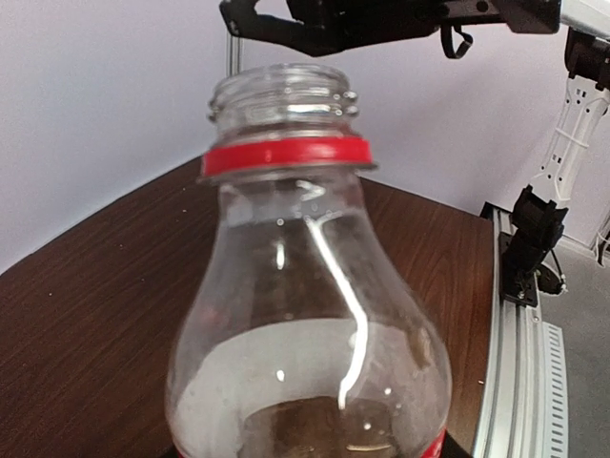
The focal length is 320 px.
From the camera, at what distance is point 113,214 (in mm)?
529

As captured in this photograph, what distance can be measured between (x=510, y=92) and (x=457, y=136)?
0.522 feet

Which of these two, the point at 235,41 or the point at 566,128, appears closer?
the point at 566,128

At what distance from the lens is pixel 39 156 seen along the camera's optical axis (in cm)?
40.2

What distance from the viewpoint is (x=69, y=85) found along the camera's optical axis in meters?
0.406

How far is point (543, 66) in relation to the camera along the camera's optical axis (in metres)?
0.469

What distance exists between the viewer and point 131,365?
0.301m

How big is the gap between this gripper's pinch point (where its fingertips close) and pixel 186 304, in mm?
336

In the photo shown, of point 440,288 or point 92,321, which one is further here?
point 440,288

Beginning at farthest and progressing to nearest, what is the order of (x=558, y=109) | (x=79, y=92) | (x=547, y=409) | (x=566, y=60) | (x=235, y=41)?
(x=235, y=41), (x=558, y=109), (x=79, y=92), (x=566, y=60), (x=547, y=409)

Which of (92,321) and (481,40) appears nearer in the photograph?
(92,321)

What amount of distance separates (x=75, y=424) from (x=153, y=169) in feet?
1.873

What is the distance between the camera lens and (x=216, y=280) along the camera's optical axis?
0.234 ft

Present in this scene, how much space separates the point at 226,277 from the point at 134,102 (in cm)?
66.3

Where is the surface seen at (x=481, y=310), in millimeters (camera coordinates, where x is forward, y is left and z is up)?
(412, -243, -104)

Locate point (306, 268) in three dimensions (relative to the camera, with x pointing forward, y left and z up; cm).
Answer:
(6.5, 0.1, -0.6)

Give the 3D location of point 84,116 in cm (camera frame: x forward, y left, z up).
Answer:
(45.9, 42.3, 22.4)

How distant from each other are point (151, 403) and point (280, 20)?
0.340 m

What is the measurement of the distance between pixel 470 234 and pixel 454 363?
0.311 meters

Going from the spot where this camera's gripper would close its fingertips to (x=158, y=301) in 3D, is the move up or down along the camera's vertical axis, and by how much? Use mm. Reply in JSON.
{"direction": "down", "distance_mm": 30}

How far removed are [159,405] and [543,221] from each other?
0.546 metres

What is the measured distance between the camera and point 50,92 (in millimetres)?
379

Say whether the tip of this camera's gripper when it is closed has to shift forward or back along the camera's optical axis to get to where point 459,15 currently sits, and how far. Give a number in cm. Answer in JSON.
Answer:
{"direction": "forward", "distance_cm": 2.1}

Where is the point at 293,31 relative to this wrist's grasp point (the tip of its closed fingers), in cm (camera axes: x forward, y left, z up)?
(2.1, 1.0, 13.9)

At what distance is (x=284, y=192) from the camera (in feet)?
0.224

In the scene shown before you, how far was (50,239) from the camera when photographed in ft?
1.480

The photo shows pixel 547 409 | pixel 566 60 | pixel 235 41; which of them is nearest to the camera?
pixel 547 409
